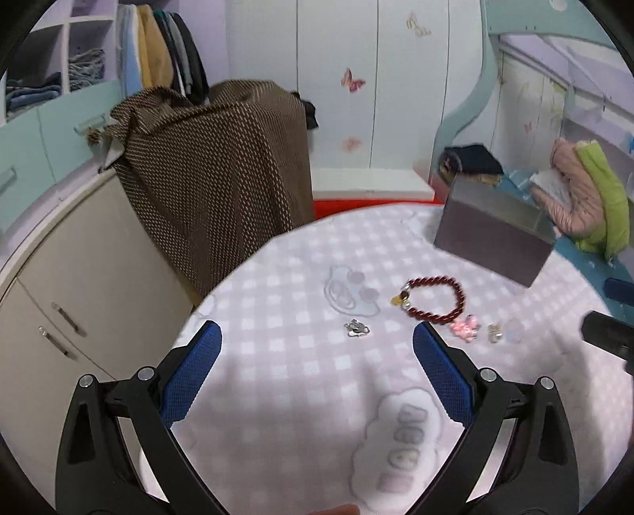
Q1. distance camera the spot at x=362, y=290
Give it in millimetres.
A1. From where the picture was taken, the spot at x=362, y=290 is about 226 mm away.

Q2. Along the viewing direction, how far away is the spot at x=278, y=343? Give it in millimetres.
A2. The spot at x=278, y=343 lies at roughly 186 mm from the camera.

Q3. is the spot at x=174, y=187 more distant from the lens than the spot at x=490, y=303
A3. yes

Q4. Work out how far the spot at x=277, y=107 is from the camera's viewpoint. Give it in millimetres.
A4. Seen from the camera, the spot at x=277, y=107 lies at a depth of 584 mm.

